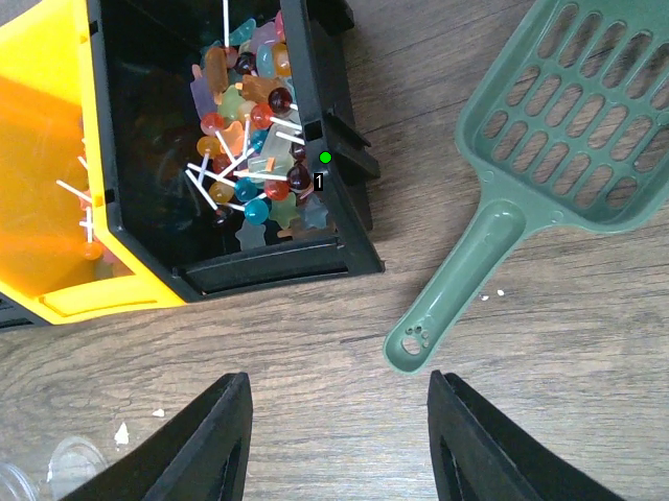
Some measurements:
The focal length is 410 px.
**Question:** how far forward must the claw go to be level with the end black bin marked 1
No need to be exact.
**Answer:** about 83 mm

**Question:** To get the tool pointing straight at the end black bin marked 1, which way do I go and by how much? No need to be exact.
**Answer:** left by 5 mm, up by 38 mm

